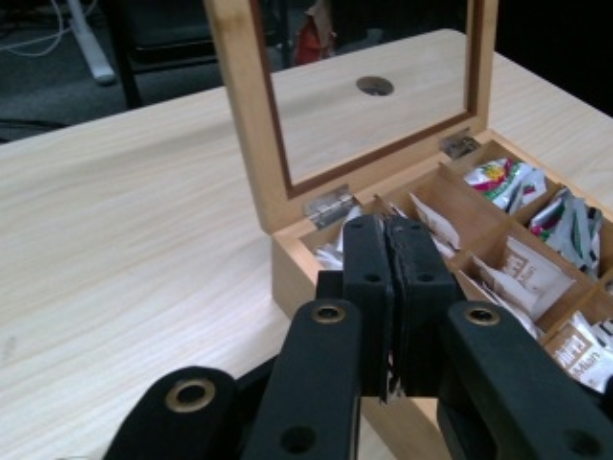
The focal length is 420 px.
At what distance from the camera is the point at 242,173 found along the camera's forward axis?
414 millimetres

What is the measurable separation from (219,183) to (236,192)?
0.070 feet

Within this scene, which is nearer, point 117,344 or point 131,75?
point 117,344

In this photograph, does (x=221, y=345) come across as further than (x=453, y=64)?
No

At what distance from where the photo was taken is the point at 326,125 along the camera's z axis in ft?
0.902

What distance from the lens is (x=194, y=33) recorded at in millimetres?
1090

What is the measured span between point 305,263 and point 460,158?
0.174 meters

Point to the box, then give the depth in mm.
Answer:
(286, 259), 266 mm

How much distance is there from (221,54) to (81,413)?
0.747 ft

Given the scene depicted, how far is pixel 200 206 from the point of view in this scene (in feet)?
1.259

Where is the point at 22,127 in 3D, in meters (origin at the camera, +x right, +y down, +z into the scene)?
(-0.950, -0.345, 1.488)

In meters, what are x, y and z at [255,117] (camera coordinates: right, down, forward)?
(-0.028, -0.062, 0.235)

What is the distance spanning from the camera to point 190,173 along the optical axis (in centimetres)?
41.2

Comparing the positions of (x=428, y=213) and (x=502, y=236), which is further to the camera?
(x=428, y=213)

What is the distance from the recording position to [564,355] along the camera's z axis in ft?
0.795

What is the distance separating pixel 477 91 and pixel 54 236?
0.368 m

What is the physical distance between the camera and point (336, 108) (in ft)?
0.906

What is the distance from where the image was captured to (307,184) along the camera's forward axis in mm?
274
